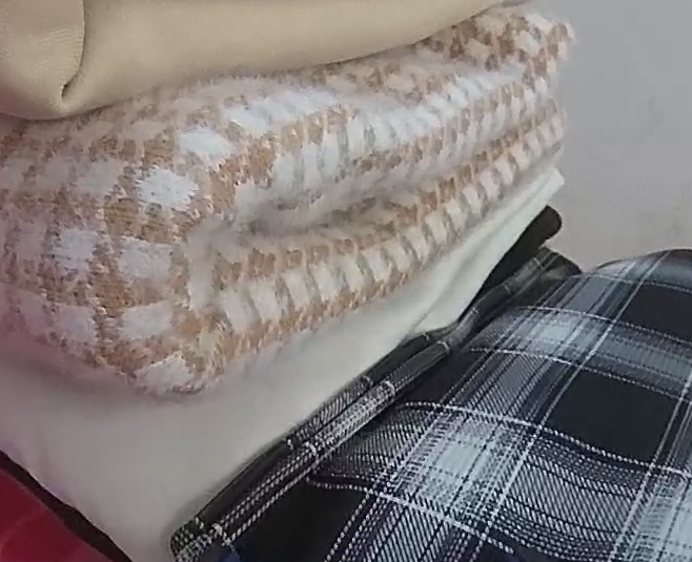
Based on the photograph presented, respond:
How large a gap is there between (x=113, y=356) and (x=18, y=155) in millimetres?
44

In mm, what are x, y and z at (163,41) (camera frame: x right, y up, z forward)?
(-35, 46, 143)

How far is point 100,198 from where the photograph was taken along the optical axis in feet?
0.442

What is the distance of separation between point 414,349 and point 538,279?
7.2 cm

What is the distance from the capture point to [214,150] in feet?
0.465

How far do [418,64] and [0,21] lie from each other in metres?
0.135

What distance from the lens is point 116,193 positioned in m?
0.134

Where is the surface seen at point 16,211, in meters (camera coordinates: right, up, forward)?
(-0.064, 0.015, 0.144)

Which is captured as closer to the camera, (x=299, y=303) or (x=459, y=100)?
(x=299, y=303)

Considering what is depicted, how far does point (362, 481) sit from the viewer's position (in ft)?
0.572

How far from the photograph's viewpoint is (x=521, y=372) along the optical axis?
0.683 feet

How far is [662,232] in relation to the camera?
3.501ft

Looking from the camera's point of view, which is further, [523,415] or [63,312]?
[523,415]

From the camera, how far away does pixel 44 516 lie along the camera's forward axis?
239 millimetres

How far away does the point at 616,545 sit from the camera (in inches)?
5.78

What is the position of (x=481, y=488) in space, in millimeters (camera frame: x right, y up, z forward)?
(30, -45, 167)

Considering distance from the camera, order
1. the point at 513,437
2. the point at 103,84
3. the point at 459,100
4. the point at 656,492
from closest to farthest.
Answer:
the point at 103,84, the point at 656,492, the point at 513,437, the point at 459,100

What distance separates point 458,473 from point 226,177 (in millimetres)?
84

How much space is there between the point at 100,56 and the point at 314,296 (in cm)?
7.6

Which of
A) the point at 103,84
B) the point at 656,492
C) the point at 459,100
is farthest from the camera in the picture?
the point at 459,100

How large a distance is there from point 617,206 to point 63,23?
1069 mm

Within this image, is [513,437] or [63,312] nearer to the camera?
[63,312]

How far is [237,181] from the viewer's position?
14.5 cm
